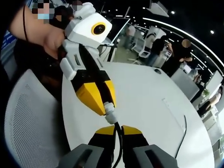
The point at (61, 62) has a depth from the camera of 4 inches.
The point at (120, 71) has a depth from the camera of 23 inches.
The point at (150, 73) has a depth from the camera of 29 inches.
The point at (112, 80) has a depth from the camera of 19 inches.
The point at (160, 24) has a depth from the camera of 126 inches.
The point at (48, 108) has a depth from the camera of 9 inches.
